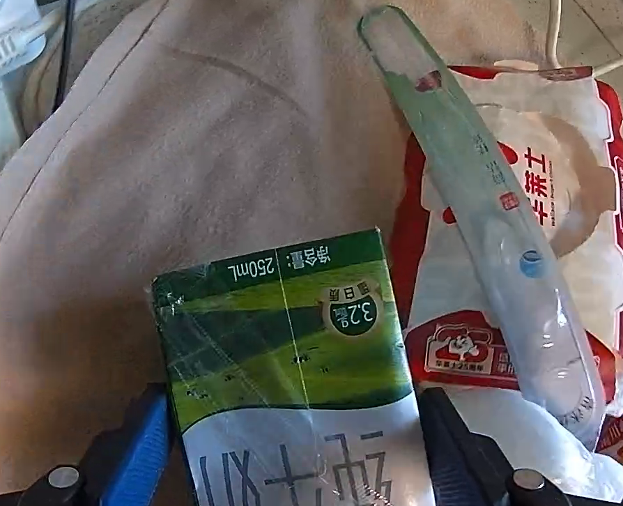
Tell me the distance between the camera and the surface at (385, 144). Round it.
about 19 cm

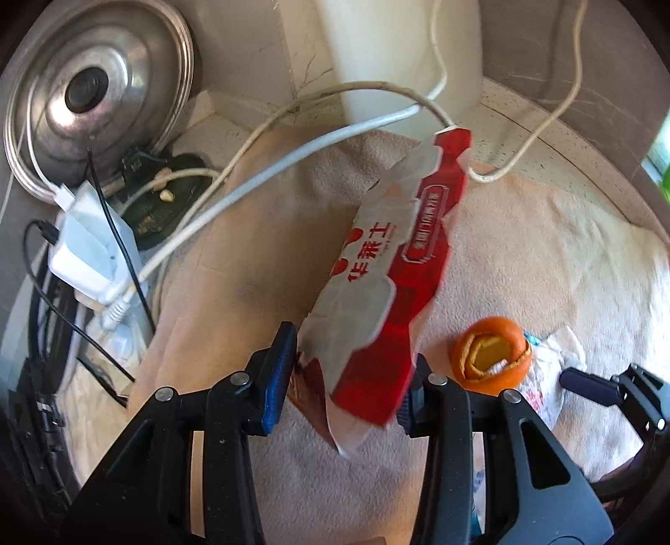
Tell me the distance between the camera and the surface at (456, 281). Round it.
about 17 cm

